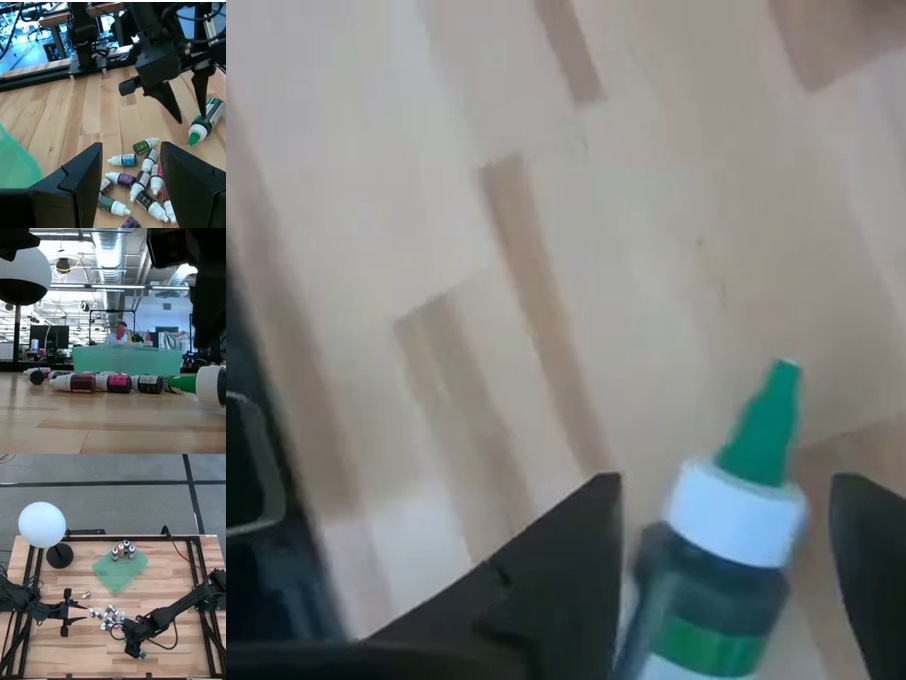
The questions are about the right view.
- Check the distance from my fingertips to the bottle located at (x=711, y=577).
[A] 0.3 in
[B] 0.6 in
[C] 0.1 in
[D] 1.2 in
- D
